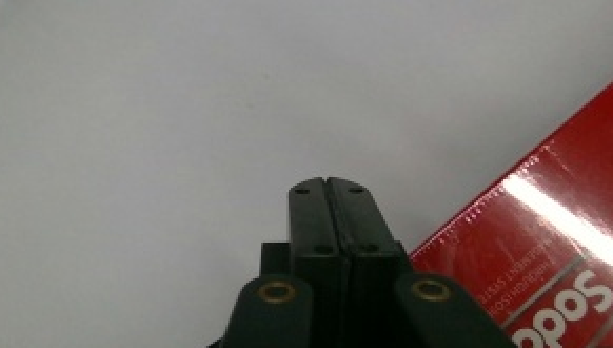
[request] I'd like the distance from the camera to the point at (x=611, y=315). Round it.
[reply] The camera is 12 centimetres from the point at (x=611, y=315).
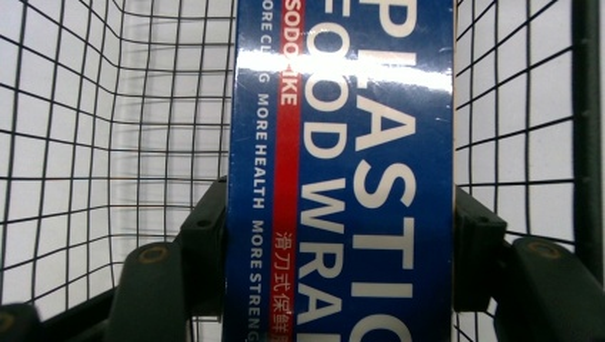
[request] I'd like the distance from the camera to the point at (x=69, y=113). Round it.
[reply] The camera is 15 centimetres from the point at (x=69, y=113).
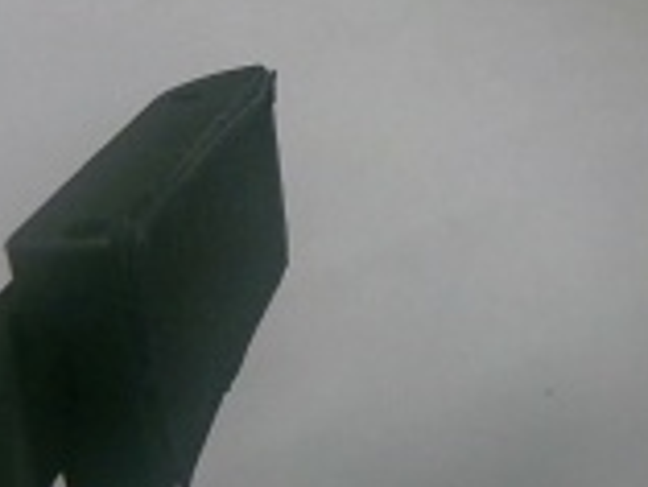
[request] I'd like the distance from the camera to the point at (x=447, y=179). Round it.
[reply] The camera is 18 centimetres from the point at (x=447, y=179).
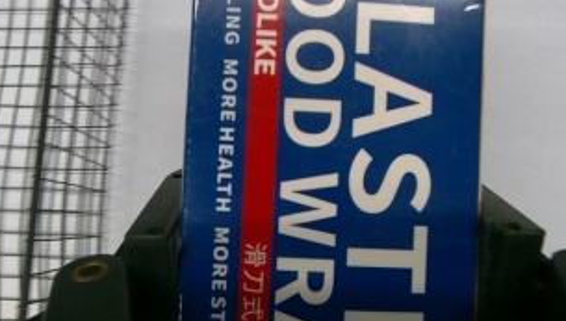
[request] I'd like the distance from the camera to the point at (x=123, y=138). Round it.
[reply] The camera is 25 centimetres from the point at (x=123, y=138).
